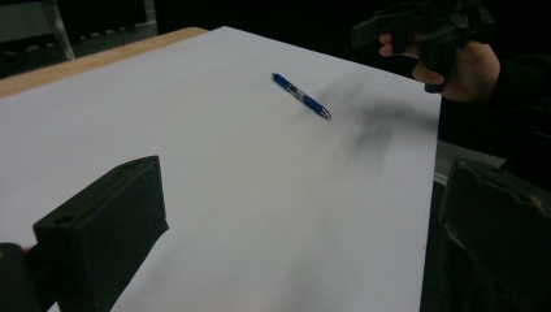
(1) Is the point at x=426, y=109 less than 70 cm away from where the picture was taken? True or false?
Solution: True
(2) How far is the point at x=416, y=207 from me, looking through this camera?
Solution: 28.6 cm
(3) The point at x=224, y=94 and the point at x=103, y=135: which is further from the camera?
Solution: The point at x=224, y=94
